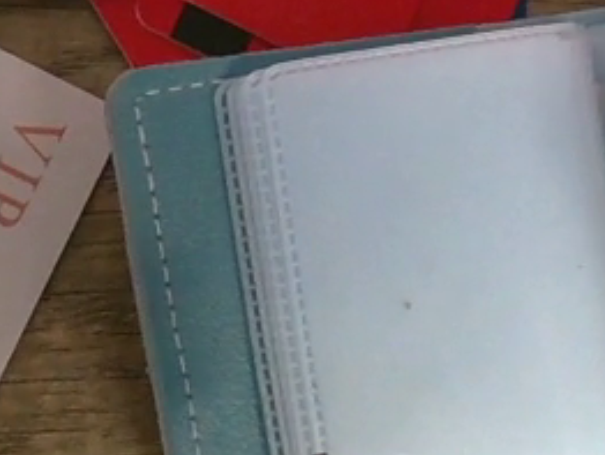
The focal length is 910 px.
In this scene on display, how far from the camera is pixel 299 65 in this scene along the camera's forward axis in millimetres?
115

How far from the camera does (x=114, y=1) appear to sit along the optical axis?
5.01 inches

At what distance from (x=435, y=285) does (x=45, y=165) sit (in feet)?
0.184

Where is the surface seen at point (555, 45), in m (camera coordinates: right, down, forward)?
(0.036, -0.026, 0.128)

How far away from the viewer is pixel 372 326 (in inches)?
4.65

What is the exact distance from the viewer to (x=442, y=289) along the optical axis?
0.399 feet

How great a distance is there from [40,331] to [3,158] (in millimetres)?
25

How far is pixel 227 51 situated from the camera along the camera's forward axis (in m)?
0.131

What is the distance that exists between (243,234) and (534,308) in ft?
0.142

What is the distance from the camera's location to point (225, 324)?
11.4cm

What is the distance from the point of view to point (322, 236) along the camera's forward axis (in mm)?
115

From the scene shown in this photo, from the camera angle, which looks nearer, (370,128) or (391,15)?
(370,128)

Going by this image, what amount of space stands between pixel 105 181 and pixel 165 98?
0.88 inches

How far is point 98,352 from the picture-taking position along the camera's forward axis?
12.9 centimetres

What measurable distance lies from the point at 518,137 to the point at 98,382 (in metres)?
0.068

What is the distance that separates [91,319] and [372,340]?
4.0 cm

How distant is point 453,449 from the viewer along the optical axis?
0.404 ft

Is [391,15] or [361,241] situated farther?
[391,15]

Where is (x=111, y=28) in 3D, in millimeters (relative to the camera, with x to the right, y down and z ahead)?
(-27, -28, 128)

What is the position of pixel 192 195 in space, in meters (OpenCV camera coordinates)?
(-0.014, -0.004, 0.112)
